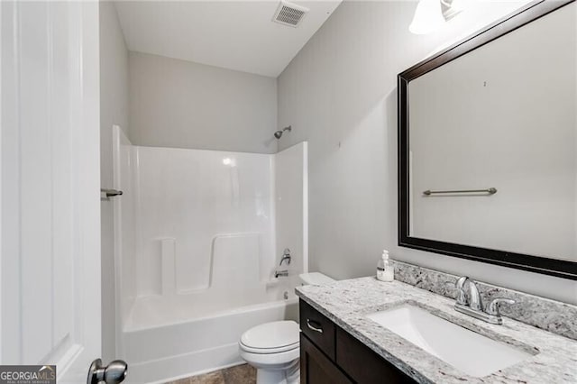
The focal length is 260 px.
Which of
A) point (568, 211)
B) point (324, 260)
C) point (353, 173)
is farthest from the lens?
point (324, 260)

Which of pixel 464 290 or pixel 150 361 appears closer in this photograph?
pixel 464 290

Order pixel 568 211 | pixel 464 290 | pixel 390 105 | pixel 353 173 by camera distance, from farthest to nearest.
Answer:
pixel 353 173
pixel 390 105
pixel 464 290
pixel 568 211

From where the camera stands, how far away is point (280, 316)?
2191mm

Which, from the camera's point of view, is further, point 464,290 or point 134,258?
point 134,258

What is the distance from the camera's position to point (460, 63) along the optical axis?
1.06 meters

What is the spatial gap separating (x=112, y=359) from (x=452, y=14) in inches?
99.8

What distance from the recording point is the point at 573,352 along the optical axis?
66cm

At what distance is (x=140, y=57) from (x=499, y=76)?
276 cm

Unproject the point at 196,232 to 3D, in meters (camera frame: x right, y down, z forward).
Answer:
(-0.93, 0.40, 2.58)

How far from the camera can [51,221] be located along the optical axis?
455 millimetres

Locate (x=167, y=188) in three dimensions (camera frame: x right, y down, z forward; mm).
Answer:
(-1175, -31, 2479)

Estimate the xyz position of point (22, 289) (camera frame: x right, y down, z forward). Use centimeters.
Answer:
(-39, 14, 37)

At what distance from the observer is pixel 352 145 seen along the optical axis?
65.9 inches

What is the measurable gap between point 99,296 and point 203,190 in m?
2.07

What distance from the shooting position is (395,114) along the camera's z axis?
1364 mm

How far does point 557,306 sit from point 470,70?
0.87 m

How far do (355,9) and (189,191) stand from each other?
6.77 feet

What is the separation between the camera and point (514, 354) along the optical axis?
0.73m

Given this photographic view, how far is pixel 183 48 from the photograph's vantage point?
2.35 meters

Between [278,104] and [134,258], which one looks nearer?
[134,258]

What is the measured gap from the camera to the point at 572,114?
2.46ft

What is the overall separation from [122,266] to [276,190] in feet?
5.14
